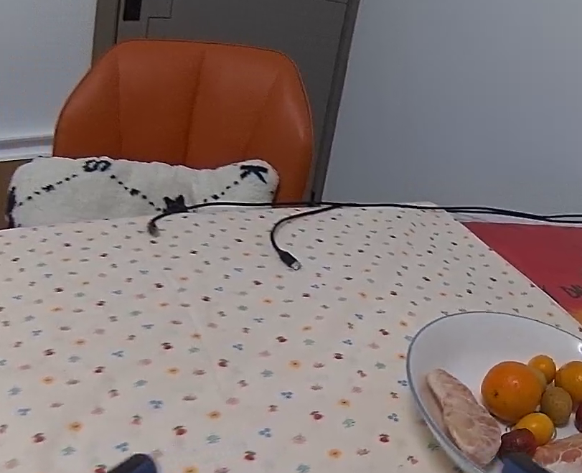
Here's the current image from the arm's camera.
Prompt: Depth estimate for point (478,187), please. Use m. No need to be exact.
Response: 1.3

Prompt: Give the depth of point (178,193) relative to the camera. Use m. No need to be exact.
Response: 0.9

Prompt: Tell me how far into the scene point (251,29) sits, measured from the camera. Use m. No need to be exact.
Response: 1.7

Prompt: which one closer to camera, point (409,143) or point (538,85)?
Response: point (538,85)

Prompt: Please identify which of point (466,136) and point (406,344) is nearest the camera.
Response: point (406,344)

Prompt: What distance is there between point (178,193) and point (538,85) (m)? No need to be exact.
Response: 0.8

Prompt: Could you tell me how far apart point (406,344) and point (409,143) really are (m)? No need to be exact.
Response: 1.2

